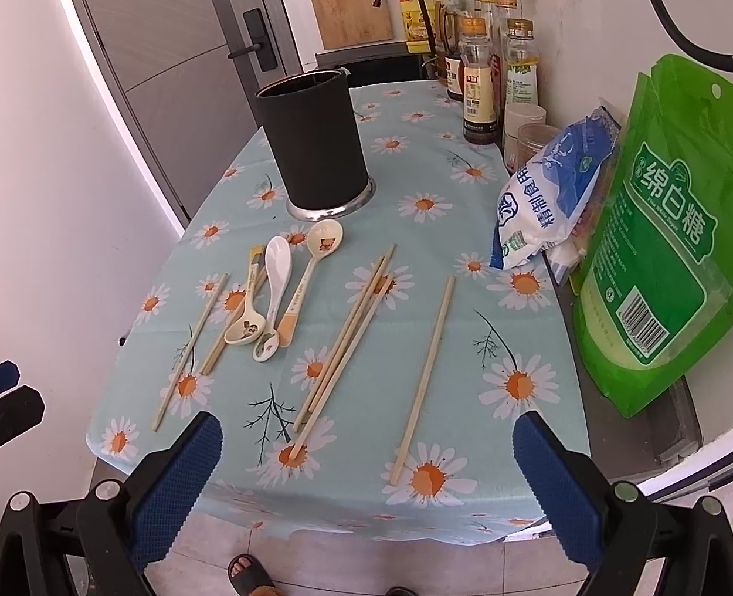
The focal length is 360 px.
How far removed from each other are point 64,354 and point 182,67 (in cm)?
130.4

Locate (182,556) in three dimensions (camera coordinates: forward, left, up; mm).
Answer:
(907, 657, -909)

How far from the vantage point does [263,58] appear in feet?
3.754

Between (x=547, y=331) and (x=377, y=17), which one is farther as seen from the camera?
(x=377, y=17)

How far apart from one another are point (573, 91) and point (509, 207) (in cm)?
17.6

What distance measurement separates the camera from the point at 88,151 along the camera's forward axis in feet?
3.817

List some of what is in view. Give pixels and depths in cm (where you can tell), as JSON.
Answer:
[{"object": "blue-white salt bag", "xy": [550, 192], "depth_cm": 29.8}, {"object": "black utensil holder", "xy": [319, 142], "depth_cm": 36.2}, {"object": "green sugar bag", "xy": [679, 233]}]

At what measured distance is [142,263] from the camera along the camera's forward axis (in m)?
1.594

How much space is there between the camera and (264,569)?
87.2 centimetres

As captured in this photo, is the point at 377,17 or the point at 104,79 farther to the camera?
the point at 104,79

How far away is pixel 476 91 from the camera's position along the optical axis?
1.437ft

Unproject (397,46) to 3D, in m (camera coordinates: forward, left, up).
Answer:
(1.063, -0.110, 0.905)

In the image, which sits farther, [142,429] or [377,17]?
[377,17]

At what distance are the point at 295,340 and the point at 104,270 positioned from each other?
1.549 meters

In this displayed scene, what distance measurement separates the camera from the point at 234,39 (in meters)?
1.079

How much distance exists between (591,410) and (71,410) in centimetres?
171.6

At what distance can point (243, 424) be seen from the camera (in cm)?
26.9

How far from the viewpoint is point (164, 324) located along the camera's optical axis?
0.365 m
